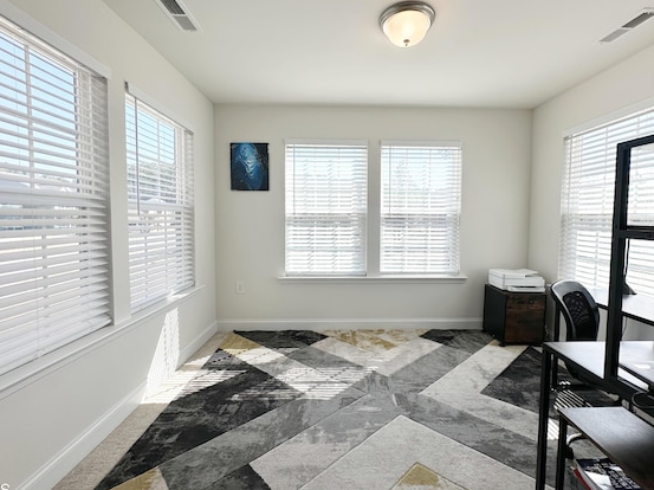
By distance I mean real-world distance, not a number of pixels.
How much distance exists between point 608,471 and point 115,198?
9.22 ft

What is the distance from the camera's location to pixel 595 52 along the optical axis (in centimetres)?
231

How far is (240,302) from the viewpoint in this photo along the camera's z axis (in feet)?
12.8

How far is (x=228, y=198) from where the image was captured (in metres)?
3.80

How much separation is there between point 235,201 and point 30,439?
261 cm

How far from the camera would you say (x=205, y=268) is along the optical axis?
357cm

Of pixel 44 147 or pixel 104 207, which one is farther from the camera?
pixel 104 207

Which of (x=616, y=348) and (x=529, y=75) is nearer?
(x=616, y=348)

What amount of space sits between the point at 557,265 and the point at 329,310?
8.19 feet

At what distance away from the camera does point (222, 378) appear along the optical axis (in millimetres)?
2804

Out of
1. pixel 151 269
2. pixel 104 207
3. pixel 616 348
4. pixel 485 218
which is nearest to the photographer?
pixel 616 348

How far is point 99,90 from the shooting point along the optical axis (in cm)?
205

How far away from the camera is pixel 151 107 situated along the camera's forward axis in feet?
8.30

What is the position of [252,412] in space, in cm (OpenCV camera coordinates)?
(-50, 114, 232)

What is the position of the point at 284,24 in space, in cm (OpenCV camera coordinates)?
(-27, -145, 211)

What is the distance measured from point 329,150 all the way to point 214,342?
2429 mm

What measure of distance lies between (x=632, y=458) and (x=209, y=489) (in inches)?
69.6

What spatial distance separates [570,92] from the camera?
2.99 meters

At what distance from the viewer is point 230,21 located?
83.0 inches

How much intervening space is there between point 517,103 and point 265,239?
10.5 feet

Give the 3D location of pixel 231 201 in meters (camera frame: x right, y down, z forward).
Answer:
(-1.09, -0.50, 3.81)

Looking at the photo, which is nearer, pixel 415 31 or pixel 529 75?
pixel 415 31

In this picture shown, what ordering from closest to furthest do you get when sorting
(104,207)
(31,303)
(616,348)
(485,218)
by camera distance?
(616,348) < (31,303) < (104,207) < (485,218)
